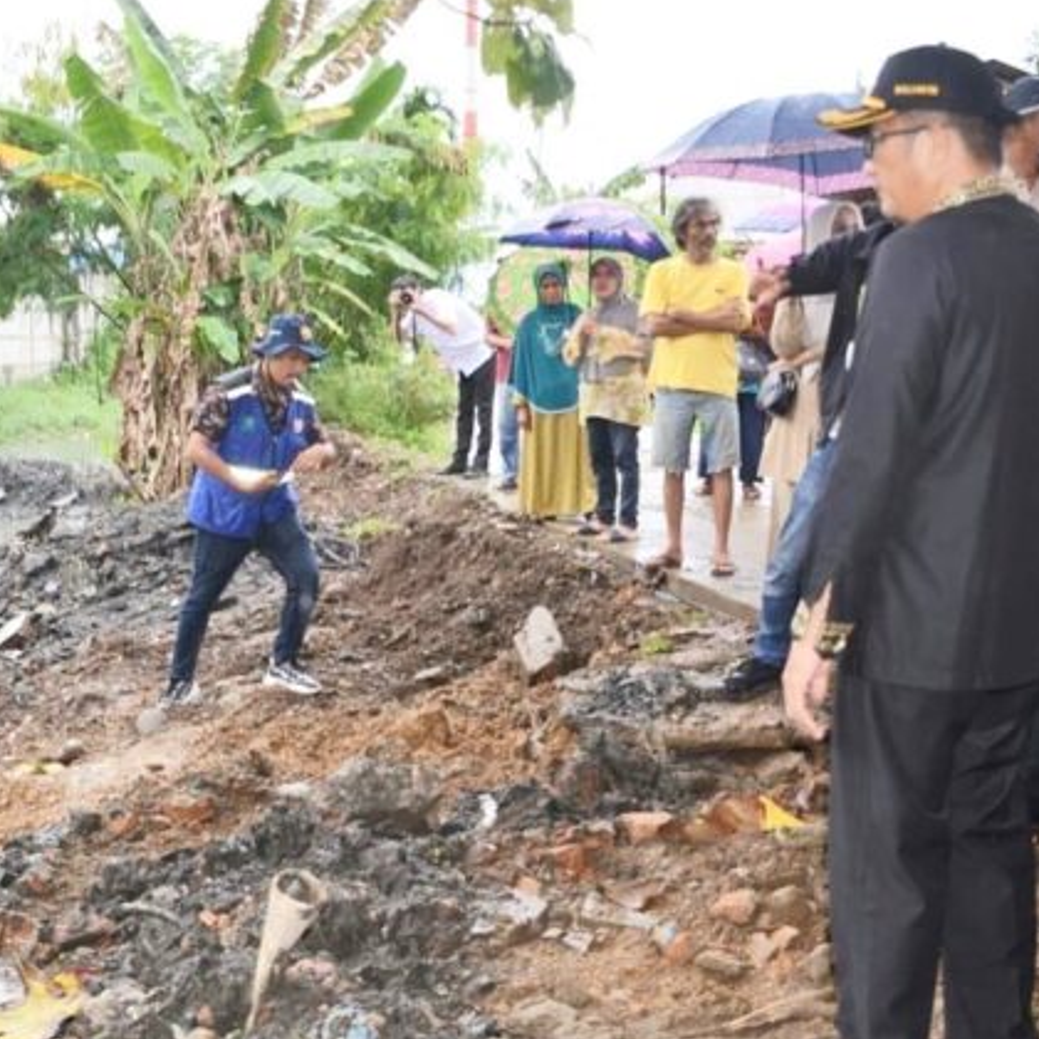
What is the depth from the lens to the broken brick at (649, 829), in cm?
477.0
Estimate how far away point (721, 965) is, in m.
3.903
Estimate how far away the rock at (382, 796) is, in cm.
497.7
